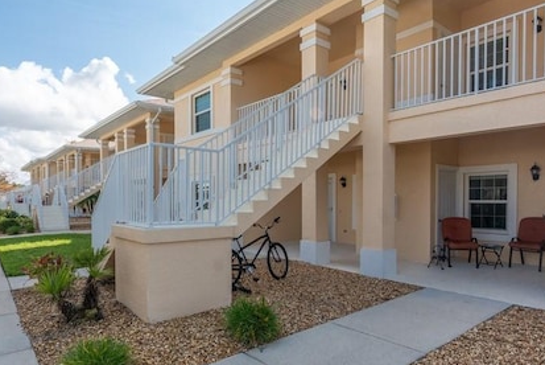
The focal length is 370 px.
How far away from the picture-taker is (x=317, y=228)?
8994 mm

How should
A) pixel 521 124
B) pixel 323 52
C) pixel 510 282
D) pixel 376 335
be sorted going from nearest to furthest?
pixel 376 335
pixel 521 124
pixel 510 282
pixel 323 52

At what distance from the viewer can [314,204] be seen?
8.98 m

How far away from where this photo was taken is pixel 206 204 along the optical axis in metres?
5.94

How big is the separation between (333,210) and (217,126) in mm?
4872

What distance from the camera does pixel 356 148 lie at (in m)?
8.94

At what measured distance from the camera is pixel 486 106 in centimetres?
642

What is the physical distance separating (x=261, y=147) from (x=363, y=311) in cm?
317

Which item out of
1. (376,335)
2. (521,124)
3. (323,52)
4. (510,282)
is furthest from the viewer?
(323,52)

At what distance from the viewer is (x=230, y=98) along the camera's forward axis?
39.0ft

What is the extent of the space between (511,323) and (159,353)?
14.7 feet

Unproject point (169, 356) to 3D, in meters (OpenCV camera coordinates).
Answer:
(-1.09, 1.83, 3.93)

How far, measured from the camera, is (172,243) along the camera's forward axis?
16.2 feet

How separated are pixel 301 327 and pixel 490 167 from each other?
704 cm

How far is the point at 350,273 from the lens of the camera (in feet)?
26.2

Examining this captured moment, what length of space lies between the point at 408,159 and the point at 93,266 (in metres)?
7.27

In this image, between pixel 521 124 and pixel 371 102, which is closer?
pixel 521 124

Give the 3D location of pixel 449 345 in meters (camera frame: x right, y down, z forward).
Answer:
(2.01, 1.85, 4.27)

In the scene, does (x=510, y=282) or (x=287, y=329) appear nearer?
(x=287, y=329)

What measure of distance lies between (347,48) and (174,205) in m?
8.14

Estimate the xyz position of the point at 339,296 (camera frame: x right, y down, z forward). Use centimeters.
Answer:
(111, 189, 621)

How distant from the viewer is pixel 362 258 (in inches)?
310

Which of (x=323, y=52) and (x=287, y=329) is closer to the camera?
(x=287, y=329)
